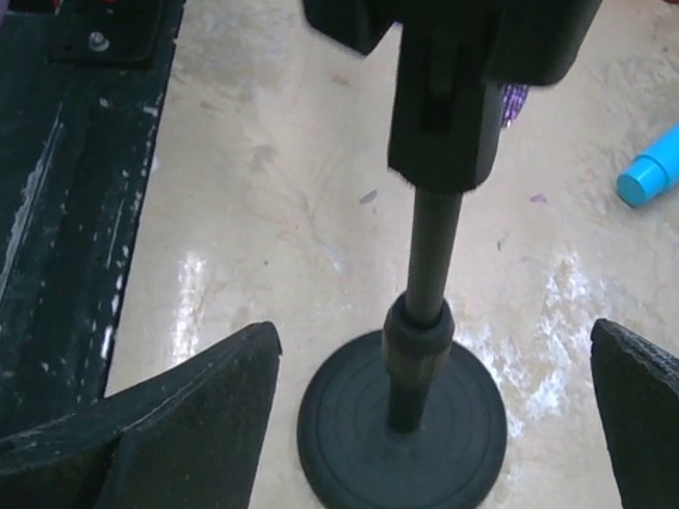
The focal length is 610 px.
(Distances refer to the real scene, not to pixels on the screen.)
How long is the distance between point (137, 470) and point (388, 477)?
23.1 centimetres

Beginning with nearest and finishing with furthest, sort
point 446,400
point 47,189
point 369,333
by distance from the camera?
1. point 446,400
2. point 369,333
3. point 47,189

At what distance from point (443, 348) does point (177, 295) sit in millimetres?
214

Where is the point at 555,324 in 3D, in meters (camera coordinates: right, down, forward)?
(0.129, 0.042, 0.349)

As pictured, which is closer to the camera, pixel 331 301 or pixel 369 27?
pixel 369 27

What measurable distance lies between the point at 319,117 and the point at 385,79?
0.06 metres

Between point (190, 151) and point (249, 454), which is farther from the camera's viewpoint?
point (190, 151)

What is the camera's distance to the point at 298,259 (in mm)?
380

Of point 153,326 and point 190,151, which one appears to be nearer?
point 153,326

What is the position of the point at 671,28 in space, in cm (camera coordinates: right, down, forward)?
(27.8, -19.1, 47.7)

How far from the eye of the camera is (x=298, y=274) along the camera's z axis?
375 mm

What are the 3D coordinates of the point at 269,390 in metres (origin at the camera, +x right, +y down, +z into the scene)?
(-0.016, 0.032, 0.147)

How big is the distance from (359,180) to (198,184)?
102mm

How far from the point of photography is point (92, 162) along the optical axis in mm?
419

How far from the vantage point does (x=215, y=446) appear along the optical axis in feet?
0.38

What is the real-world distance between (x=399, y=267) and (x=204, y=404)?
269 millimetres

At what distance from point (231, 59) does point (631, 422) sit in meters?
0.42

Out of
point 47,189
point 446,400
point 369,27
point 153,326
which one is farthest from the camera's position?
point 47,189

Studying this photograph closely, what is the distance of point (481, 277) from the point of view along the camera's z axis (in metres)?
0.37

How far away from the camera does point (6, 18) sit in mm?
482

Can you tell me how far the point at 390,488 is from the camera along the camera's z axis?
29.7 centimetres

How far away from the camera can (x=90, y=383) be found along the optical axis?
0.34m

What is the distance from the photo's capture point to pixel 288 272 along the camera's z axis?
376 mm
